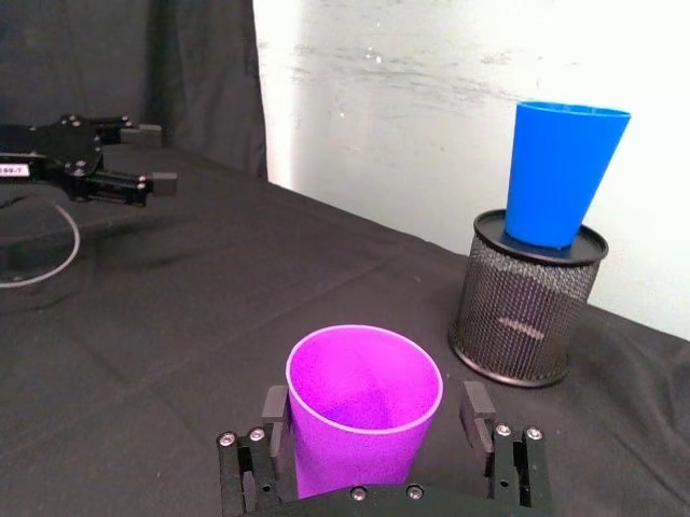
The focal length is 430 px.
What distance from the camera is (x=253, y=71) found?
2.984 feet

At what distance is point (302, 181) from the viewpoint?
3.469 feet

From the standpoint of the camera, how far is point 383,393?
0.170 meters

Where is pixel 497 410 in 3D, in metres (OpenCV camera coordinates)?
(0.097, 0.096, 0.267)

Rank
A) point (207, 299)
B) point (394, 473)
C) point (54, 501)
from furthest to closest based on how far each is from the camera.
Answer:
point (207, 299), point (54, 501), point (394, 473)

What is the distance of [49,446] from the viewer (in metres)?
0.221

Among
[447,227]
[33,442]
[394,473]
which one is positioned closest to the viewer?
[394,473]

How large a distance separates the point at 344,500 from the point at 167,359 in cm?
22.4

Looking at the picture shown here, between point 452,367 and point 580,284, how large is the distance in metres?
0.102

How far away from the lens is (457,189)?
2.555ft

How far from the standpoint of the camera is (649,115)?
558 mm

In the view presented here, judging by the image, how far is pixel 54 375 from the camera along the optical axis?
0.876ft

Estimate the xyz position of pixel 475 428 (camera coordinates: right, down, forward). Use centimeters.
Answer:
(4.4, 5.7, 14.2)

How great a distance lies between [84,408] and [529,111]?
0.309 metres

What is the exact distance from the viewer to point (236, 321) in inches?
13.16

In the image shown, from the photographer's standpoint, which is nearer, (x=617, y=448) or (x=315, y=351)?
(x=315, y=351)

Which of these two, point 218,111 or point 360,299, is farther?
point 218,111

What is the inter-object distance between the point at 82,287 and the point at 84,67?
538 millimetres

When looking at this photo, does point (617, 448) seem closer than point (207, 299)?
Yes

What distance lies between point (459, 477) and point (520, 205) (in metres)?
0.163

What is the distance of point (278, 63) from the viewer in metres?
0.982

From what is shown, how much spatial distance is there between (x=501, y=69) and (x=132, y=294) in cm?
61.9

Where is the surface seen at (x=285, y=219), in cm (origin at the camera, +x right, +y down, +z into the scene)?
(-7.4, -5.0, 53.6)
